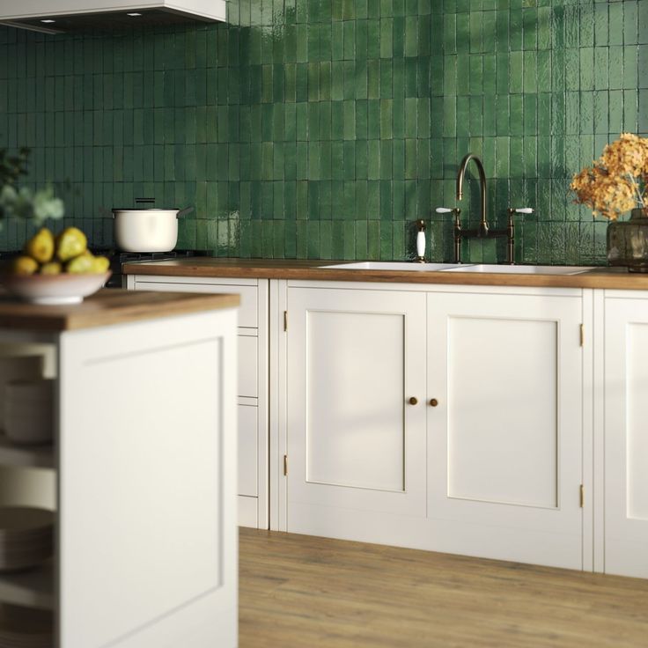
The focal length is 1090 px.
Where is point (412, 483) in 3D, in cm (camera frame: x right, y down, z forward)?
(30, 54, 366)

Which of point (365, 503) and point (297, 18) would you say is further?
point (297, 18)

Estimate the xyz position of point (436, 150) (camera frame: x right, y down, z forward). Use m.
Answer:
(0.43, -0.67, 4.21)

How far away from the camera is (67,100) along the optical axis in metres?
5.00

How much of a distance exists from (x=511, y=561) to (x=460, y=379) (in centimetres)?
61

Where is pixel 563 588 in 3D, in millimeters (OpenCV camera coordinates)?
(722, 799, 3283)

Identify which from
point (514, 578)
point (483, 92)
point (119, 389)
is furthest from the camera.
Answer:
point (483, 92)

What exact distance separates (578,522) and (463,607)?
539 mm

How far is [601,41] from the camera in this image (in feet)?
12.8

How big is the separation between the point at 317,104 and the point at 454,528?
1.83m

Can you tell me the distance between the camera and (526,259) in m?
4.09

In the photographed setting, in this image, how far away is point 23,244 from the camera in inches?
203

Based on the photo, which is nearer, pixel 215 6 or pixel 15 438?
pixel 15 438

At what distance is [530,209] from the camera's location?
4004mm

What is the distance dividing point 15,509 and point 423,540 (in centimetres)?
152

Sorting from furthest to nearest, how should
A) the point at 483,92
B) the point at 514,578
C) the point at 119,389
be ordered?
1. the point at 483,92
2. the point at 514,578
3. the point at 119,389

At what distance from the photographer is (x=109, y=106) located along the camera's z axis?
4898 mm

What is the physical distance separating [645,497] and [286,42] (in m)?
2.34

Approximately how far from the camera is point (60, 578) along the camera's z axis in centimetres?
217

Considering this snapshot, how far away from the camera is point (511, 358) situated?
3.49m

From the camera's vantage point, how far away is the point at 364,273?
3645 millimetres

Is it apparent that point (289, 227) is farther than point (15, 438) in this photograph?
Yes

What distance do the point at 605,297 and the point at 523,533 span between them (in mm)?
810
